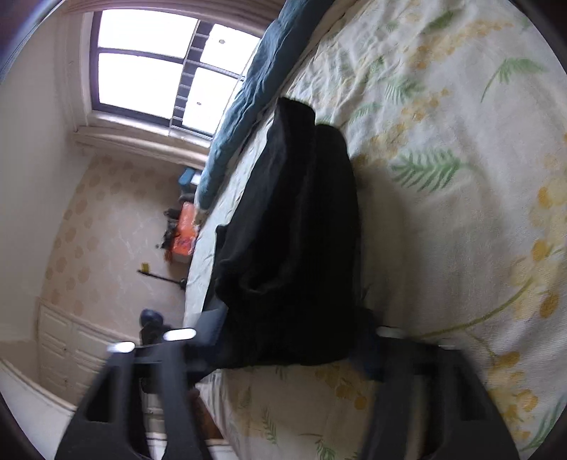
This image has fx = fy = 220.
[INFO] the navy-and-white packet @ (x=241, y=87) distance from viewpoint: no navy-and-white packet in this image
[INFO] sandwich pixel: no sandwich in this image
[INFO] pixel of the sheet: (x=461, y=212)
